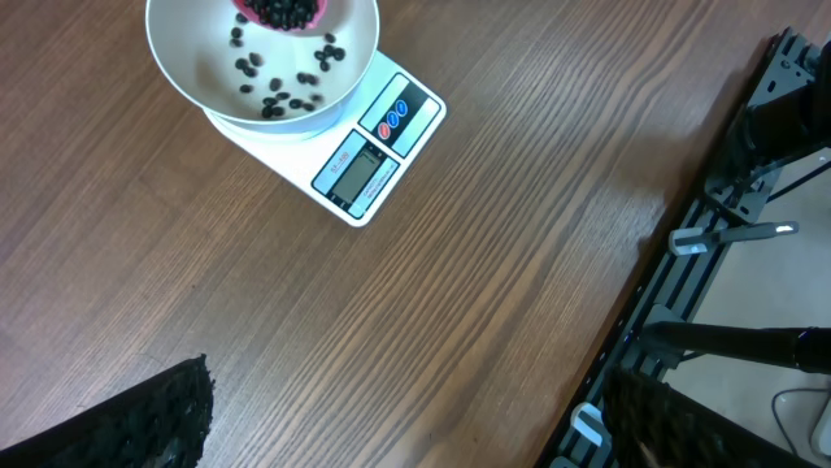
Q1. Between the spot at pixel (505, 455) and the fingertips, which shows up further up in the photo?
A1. the fingertips

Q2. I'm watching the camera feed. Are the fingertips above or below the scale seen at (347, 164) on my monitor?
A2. below

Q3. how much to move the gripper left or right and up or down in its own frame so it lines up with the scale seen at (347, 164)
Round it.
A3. left 0.06 meters and down 0.04 meters

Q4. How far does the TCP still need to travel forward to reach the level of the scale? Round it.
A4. 0.30 meters

